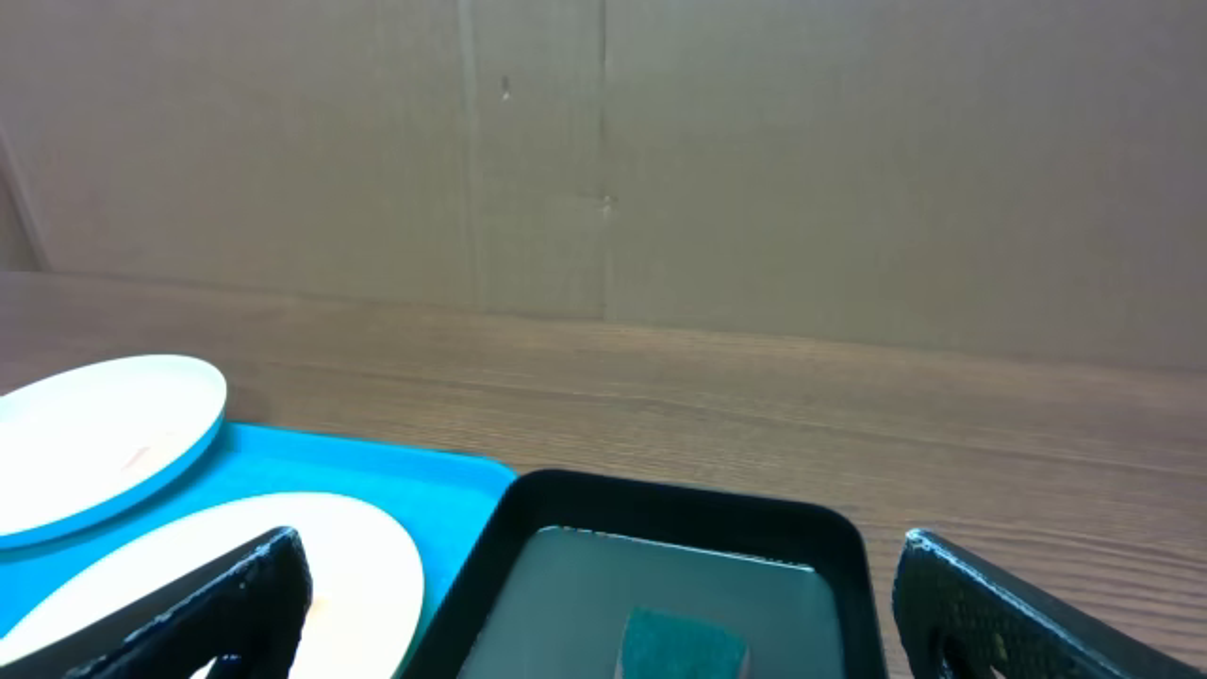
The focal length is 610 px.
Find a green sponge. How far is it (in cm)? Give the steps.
Position in the image: (672, 647)
Edge pixels: (623, 644), (745, 644)
Span in the image = 745 - 623 = 122 px
Actual span ≈ 5.2 cm
Depth = focal length · actual span / span in the image = 610 · 5.2 / 122 = 26.0 cm
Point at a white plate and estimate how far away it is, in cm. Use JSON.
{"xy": [110, 425], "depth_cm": 45.2}
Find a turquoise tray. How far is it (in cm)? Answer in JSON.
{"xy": [438, 489], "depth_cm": 40.2}
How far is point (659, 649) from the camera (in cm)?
25.9
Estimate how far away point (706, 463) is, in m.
0.43
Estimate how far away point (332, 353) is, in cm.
59.7
